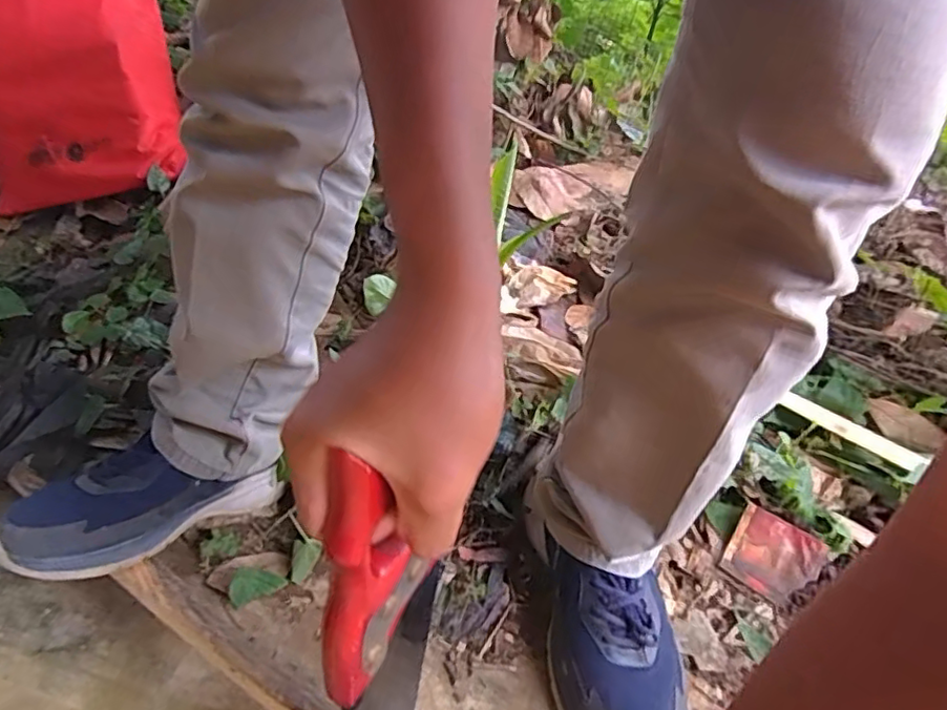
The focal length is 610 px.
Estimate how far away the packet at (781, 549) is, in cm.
66.3
